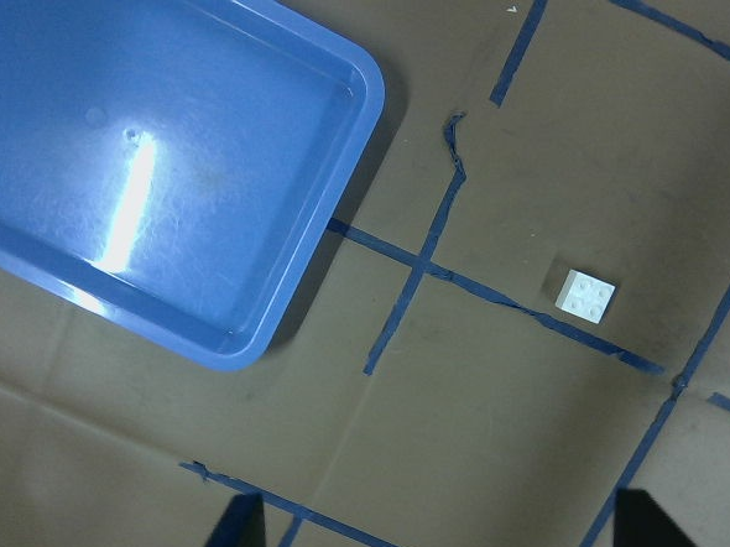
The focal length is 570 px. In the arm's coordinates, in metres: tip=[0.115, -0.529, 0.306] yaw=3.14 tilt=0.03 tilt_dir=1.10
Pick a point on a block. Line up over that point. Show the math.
Block: pixel (584, 296)
Going straight down, the gripper lands at: (414, 322)
Error right in the image ≈ 0.131 m
Error up in the image ≈ 0.021 m
Image right, in the arm's axes = (cos(yaw), sin(yaw)) = (cos(3.14), sin(3.14)) = (-1.000, 0.002)
Image up, in the arm's axes = (-sin(yaw), cos(yaw)) = (-0.002, -1.000)
Move = error right × image right + error up × image up = 0.131 × (-1.000, 0.002) + 0.021 × (-0.002, -1.000) = (-0.131, -0.021) m
Target = tip + move = (0.115, -0.529) + (-0.131, -0.021) = (-0.016, -0.550) m
Length of the move = √((-0.131)² + (-0.021)²) = 0.133 m
Lined up already (within 0.02 m)? 0.133 ≥ 0.02, so no
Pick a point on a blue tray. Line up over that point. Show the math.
Blue tray: pixel (181, 142)
Going straight down, the gripper lands at: (414, 322)
Error right in the image ≈ -0.179 m
Error up in the image ≈ 0.146 m
Image right, in the arm's axes = (cos(yaw), sin(yaw)) = (cos(3.14), sin(3.14)) = (-1.000, 0.002)
Image up, in the arm's axes = (-sin(yaw), cos(yaw)) = (-0.002, -1.000)
Move = error right × image right + error up × image up = -0.179 × (-1.000, 0.002) + 0.146 × (-0.002, -1.000) = (0.179, -0.146) m
Target = tip + move = (0.115, -0.529) + (0.179, -0.146) = (0.294, -0.675) m
Length of the move = √(0.179² + (-0.146)²) = 0.231 m
Lined up already (within 0.02 m)? 0.231 ≥ 0.02, so no
